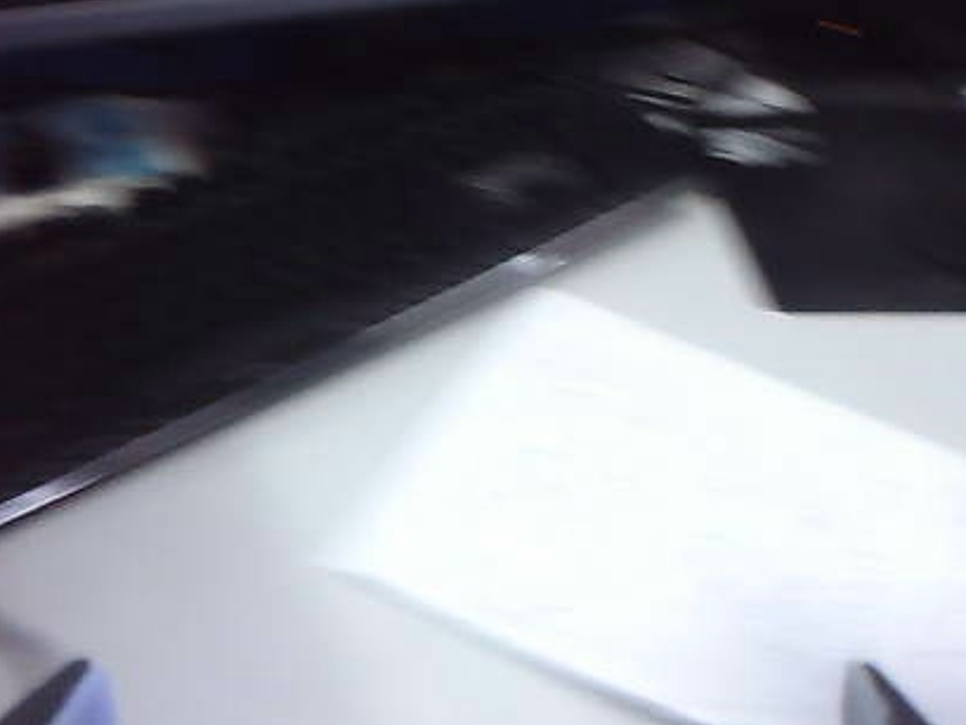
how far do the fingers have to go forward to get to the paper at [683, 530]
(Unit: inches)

11.1 inches

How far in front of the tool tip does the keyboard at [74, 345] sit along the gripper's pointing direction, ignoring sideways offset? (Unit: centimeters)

30.3 centimeters

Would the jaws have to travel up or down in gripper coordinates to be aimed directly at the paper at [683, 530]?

Down

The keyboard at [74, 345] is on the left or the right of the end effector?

Left

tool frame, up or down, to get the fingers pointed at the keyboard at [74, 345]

Down

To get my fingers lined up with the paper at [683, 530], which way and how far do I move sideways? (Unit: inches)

2.1 inches right

